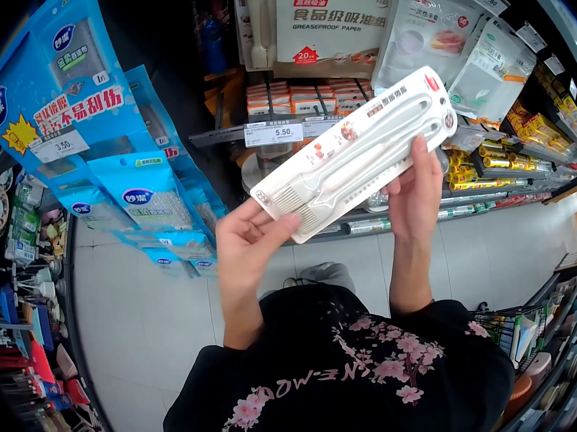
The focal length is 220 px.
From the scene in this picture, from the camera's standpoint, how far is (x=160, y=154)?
17.9 centimetres

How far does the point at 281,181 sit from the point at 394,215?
14.8cm

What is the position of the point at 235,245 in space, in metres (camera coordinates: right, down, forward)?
(-0.054, 0.030, 0.219)

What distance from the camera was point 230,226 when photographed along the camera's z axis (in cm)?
22.7

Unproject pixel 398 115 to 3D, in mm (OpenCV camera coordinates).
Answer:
(109, -103, 188)

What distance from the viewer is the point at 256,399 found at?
165mm

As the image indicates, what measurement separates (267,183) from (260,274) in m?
0.09

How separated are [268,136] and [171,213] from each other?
209 millimetres

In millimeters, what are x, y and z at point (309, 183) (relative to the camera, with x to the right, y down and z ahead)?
(19, -30, 208)

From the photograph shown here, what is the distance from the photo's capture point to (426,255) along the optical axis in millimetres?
258

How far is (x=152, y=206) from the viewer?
0.23 meters

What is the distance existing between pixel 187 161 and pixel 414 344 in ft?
1.12

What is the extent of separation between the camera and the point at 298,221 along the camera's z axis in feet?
0.70

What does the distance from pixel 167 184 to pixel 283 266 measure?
48.52 inches

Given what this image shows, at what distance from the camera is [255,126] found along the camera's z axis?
360mm

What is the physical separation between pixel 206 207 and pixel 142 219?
0.11 meters

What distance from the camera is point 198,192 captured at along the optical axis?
1.055ft

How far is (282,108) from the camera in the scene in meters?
0.43
